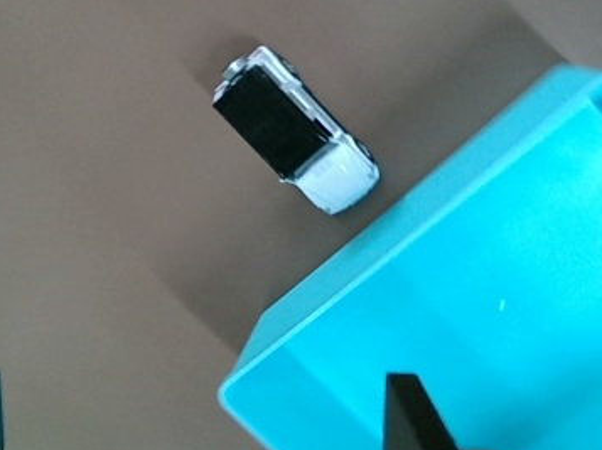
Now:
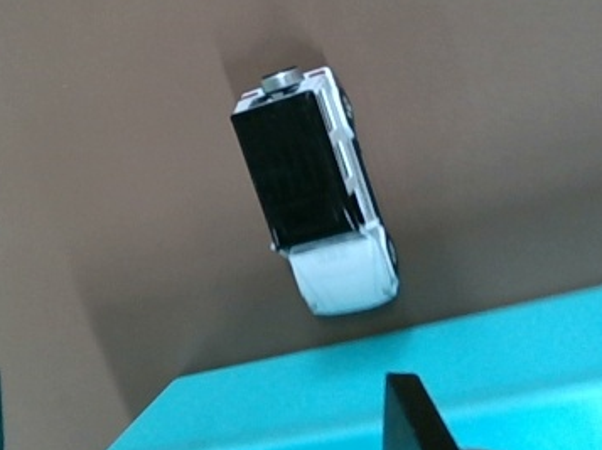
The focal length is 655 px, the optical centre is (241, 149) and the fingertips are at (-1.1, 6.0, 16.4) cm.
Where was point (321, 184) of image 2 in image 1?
[291, 121]
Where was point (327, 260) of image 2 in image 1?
[321, 172]
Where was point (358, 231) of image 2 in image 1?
[330, 142]
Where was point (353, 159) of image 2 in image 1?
[307, 97]
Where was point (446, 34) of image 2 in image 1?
out of view
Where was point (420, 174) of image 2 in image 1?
[357, 87]
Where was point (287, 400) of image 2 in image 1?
[336, 277]
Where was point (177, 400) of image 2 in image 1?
[267, 322]
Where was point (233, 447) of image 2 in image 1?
[304, 320]
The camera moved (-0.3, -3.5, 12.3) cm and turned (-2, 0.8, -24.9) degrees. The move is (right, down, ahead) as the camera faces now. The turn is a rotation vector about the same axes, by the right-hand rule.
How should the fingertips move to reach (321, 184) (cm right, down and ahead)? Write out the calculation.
Match in image 1: (291, 121)
Lens distortion: small
With the camera's turn undone = (291, 121) rotated by (2, -0.8, 24.9) degrees = (294, 121)
Shift in y = 121 − 184 = -63 px
Pixels from centre = 121 − 149 = -28 px
Depth = (focal length × move down − pixels from centre × move ahead) ÷ shift = (655 × (-3.5) − (-28) × 12.3) ÷ (-63) = (-2292.5 − (-344.4)) ÷ (-63) = -1948.1 ÷ (-63) = 30.9 cm
Right of the camera = (x − centre x) × depth ÷ focal length = (321 − 241) × 30.9 ÷ 655 = 3.8 cm
Down from the camera = (y − centre y) × depth ÷ focal length = (184 − 149) × 30.9 ÷ 655 = 1.7 cm
Offset = (right, down, depth) − fingertips = (3.8, 1.7, 30.9) − (-1.1, 6.0, 16.4) = (4.9, -4.3, 14.5) cm
Would the fingertips close on that exact spot? no
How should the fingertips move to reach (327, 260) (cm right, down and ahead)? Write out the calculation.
Match in image 1: (321, 172)
Lens distortion: small
With the camera's turn undone = (321, 172) rotated by (2, -0.8, 24.9) degrees = (300, 179)
Shift in y = 179 − 260 = -81 px
Pixels from centre = 179 − 149 = 30 px
Depth = (focal length × move down − pixels from centre × move ahead) ÷ shift = (655 × (-3.5) − 30 × 12.3) ÷ (-81) = (-2292.5 − 369) ÷ (-81) = -2661.5 ÷ (-81) = 32.9 cm
Right of the camera = (x − centre x) × depth ÷ focal length = (327 − 241) × 32.9 ÷ 655 = 4.3 cm
Down from the camera = (y − centre y) × depth ÷ focal length = (260 − 149) × 32.9 ÷ 655 = 5.6 cm
Offset = (right, down, depth) − fingertips = (4.3, 5.6, 32.9) − (-1.1, 6.0, 16.4) = (5.4, -0.4, 16.5) cm
Would the fingertips close on that exact spot? no
